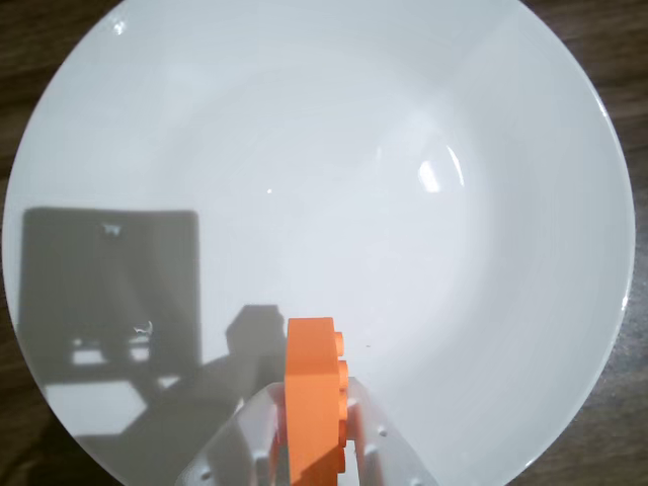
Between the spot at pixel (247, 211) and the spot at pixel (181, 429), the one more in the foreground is the spot at pixel (181, 429).
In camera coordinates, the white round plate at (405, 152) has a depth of 129 mm.
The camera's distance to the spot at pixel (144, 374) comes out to 112 mm.
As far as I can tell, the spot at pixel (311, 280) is 124 mm from the camera.
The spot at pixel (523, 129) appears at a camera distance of 116 mm.
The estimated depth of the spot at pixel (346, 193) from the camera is 129 mm.
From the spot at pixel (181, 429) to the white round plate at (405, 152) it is 120 mm.
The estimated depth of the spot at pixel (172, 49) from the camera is 133 mm.
